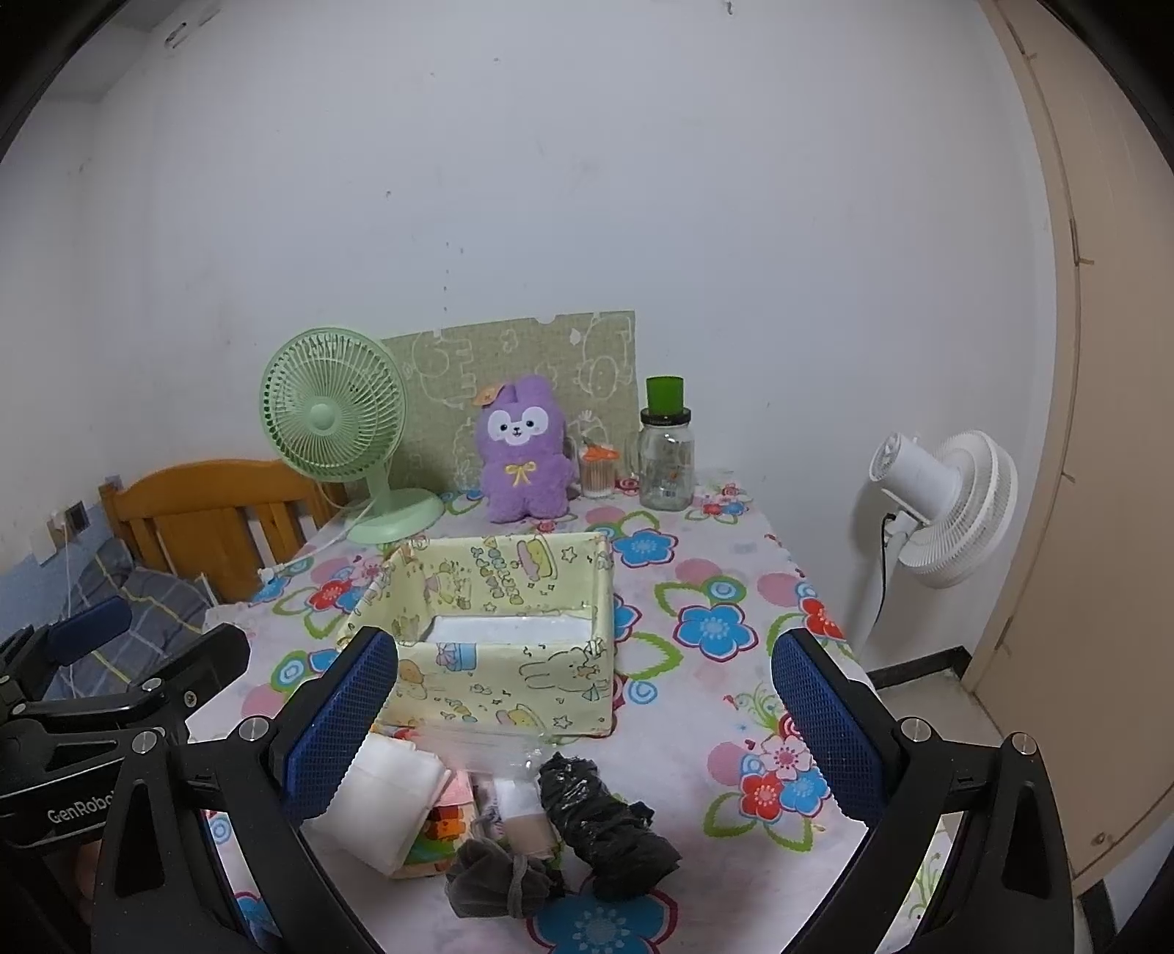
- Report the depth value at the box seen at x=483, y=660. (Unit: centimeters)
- 27.2 cm
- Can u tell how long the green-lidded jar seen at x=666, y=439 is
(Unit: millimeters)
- 190 mm
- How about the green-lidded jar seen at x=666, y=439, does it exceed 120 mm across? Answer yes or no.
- No
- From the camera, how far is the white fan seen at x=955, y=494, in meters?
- 0.554 m
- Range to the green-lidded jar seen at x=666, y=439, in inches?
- 23.9 in
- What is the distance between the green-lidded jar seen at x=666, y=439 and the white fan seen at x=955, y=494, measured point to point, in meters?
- 0.504 m
